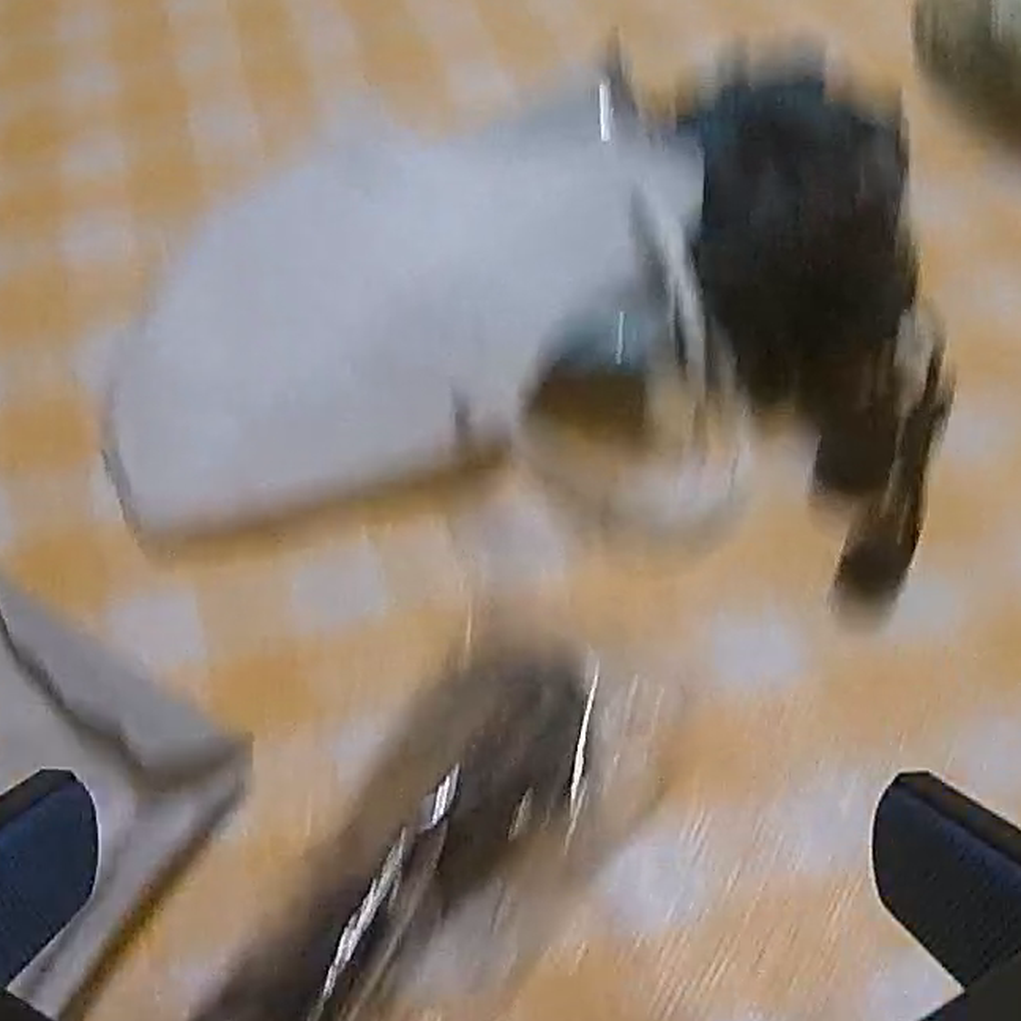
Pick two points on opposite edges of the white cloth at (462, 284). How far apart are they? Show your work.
True size ≈ 15.3 cm
Endpoints: (112, 381), (688, 222)
Size in the image = sqrt((688 - 112)^2 + (381 - 222)^2) = 598 px
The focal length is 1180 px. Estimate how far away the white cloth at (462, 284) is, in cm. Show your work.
Distance = focal length * true size / size in the image = 1180 * 15.3 / 598 = 30.2 cm
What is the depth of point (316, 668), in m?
0.251
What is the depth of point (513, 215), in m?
0.312
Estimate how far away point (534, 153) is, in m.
0.329
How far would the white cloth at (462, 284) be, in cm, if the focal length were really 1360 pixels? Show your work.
Distance = focal length * true size / size in the image = 1360 * 15.3 / 598 = 34.8 cm
